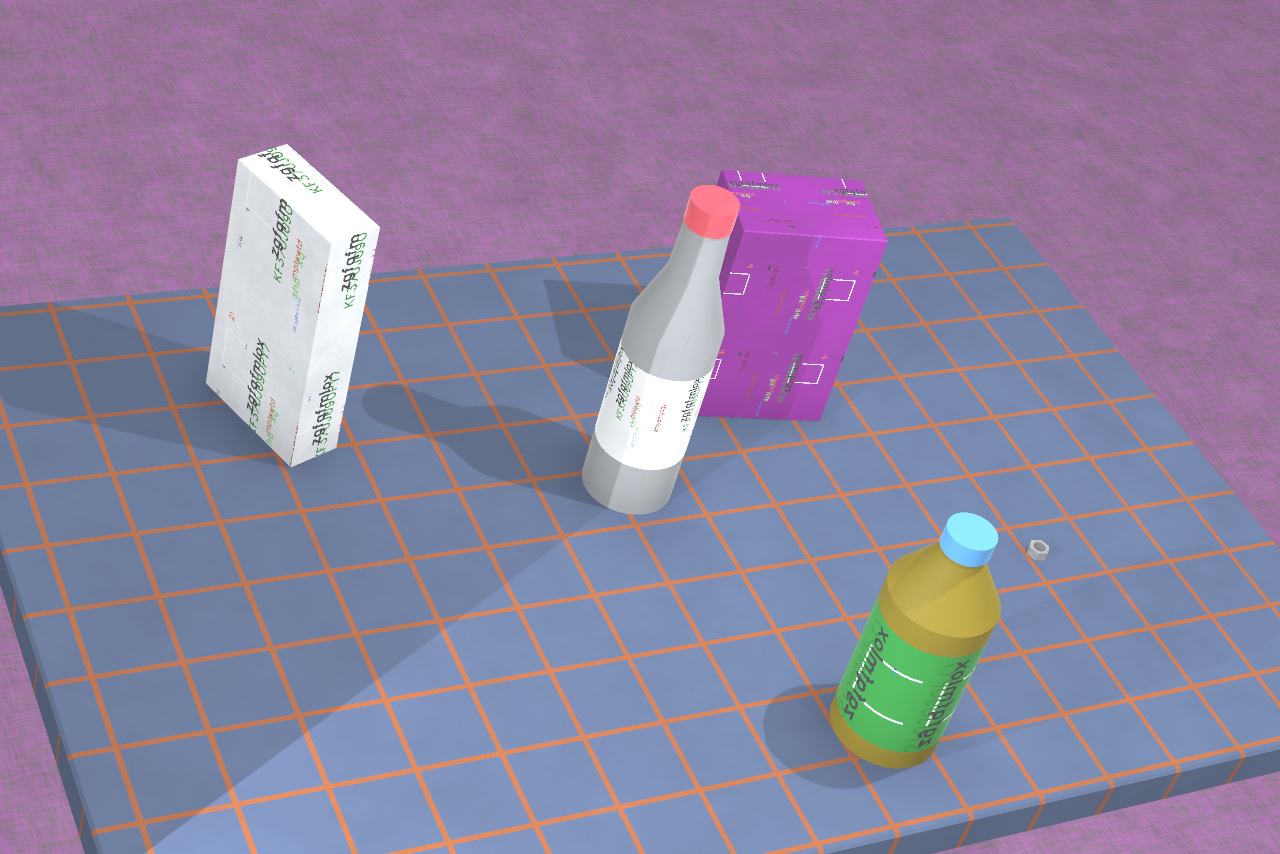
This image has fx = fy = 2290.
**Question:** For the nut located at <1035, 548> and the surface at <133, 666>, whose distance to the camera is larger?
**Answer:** The nut located at <1035, 548>

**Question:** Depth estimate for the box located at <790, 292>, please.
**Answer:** 4.9 ft

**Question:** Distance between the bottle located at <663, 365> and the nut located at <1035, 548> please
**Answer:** 1.0 ft

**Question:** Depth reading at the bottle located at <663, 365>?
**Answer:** 4.6 ft

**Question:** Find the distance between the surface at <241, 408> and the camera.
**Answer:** 4.7 ft

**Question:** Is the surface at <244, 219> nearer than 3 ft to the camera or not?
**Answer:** No

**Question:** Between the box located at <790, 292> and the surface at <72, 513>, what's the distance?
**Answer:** 1.6 ft

